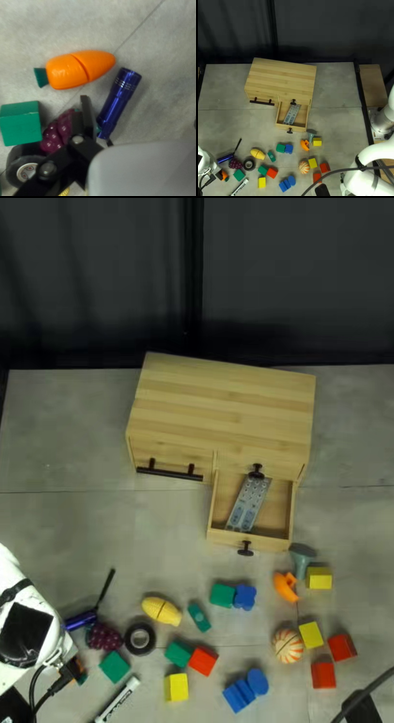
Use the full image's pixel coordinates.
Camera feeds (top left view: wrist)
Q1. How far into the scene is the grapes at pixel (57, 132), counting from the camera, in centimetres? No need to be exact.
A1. It's roughly 21 cm from the lens.

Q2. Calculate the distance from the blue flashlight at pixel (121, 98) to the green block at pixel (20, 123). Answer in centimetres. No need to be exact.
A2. Close to 11 cm.

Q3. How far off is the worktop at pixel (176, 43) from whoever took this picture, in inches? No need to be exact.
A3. Roughly 9 in.

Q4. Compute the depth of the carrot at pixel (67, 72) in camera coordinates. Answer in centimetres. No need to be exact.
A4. I'd say 18 cm.

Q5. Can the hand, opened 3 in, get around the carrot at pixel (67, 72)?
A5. yes

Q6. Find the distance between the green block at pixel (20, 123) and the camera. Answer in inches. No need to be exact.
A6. About 8 in.

